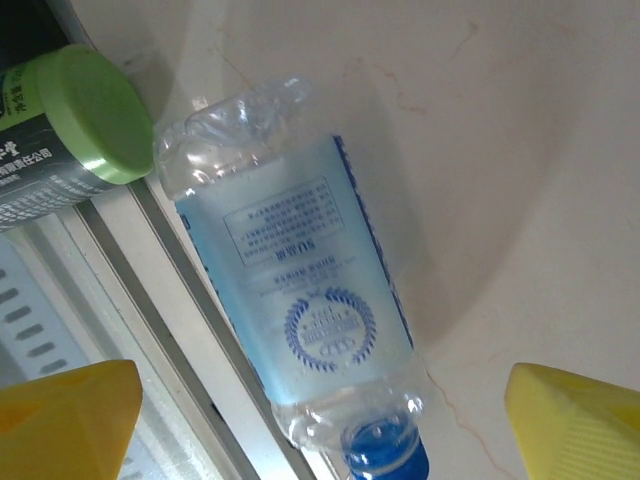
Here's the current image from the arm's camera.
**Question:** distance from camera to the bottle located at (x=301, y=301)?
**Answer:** 120 mm.

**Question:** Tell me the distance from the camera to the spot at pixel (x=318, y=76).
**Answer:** 155 mm.

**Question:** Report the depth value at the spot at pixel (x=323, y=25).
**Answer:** 150 mm.

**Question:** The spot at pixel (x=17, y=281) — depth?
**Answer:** 198 mm.

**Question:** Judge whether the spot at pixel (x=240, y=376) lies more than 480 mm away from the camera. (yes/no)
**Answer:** No.

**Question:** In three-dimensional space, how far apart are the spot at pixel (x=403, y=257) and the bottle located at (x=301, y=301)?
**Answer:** 68 mm.

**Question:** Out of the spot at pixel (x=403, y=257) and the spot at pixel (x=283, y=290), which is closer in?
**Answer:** The spot at pixel (x=283, y=290).

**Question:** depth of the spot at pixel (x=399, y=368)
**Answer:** 132 mm.

